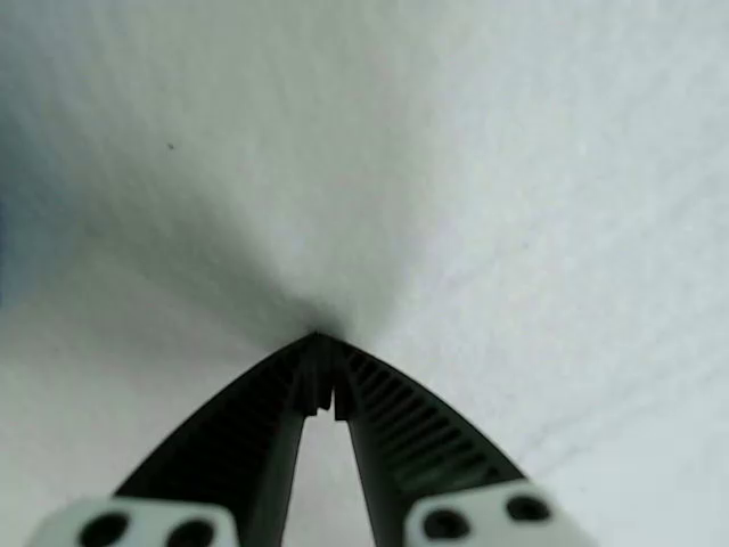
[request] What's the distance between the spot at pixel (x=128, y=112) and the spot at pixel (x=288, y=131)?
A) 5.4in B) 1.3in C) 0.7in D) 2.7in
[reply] B) 1.3in
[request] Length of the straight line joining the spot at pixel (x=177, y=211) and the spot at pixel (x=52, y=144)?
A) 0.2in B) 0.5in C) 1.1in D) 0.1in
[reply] C) 1.1in
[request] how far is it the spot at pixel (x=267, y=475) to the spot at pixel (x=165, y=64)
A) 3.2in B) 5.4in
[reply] A) 3.2in
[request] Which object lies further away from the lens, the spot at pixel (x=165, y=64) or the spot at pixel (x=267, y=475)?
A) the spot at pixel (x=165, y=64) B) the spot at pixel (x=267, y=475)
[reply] A) the spot at pixel (x=165, y=64)
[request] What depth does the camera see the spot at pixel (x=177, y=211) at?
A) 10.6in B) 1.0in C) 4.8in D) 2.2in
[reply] C) 4.8in
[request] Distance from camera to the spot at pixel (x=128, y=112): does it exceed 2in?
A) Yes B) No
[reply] A) Yes
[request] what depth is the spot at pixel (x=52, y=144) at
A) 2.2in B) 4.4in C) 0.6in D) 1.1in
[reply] B) 4.4in
